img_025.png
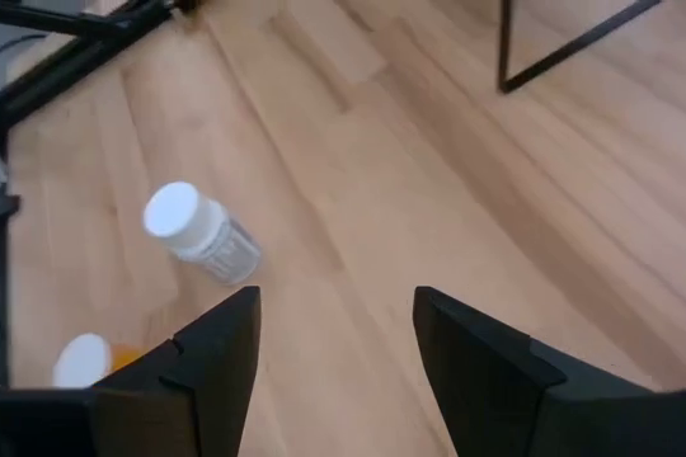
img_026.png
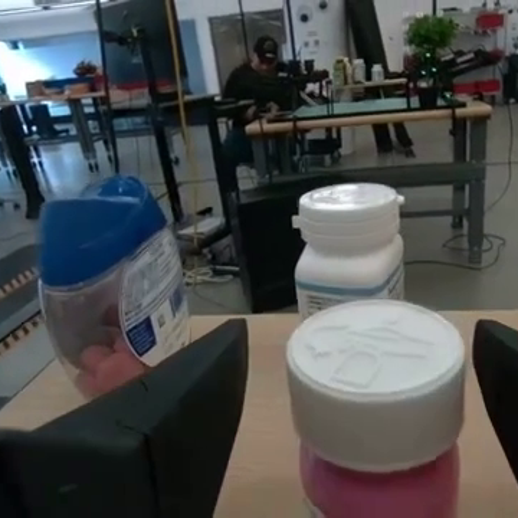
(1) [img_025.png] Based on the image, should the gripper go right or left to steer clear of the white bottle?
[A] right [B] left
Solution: [A]
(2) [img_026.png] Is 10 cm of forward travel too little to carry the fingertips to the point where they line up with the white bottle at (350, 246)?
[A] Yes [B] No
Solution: [B]
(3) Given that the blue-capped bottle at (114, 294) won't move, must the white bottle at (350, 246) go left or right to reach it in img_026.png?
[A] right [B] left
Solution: [B]
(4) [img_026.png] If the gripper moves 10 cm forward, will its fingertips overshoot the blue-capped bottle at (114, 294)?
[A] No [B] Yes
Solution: [B]
